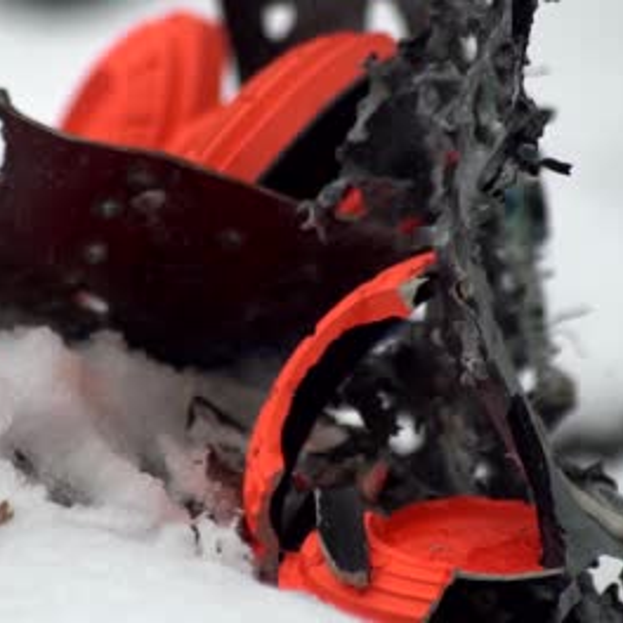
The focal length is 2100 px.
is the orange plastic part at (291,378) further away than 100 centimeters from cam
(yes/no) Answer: No
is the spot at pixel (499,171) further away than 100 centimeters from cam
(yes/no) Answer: No
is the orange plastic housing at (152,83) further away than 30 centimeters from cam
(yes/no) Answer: Yes
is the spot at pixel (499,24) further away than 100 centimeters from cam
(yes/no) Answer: No
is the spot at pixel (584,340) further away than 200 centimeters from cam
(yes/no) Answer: No
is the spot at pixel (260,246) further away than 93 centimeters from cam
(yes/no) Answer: No
